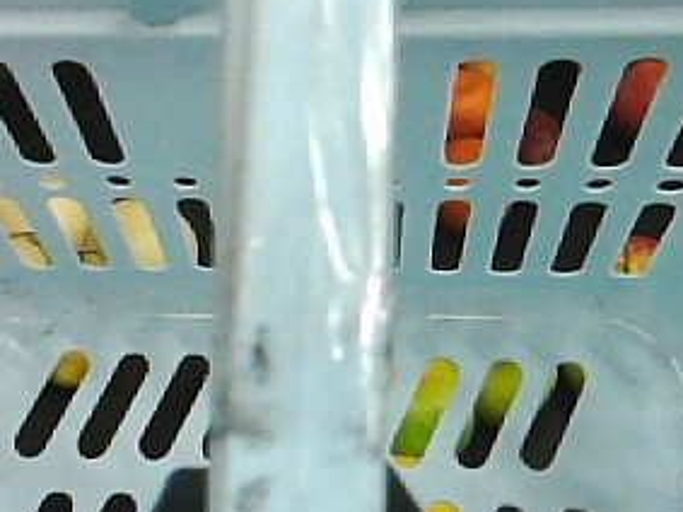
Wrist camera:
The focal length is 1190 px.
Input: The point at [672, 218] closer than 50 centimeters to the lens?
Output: yes
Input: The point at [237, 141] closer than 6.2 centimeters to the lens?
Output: no
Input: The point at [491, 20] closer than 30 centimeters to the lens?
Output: yes
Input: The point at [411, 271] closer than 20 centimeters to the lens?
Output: no
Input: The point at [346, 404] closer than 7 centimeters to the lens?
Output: no
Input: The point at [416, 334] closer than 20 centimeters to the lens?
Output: no
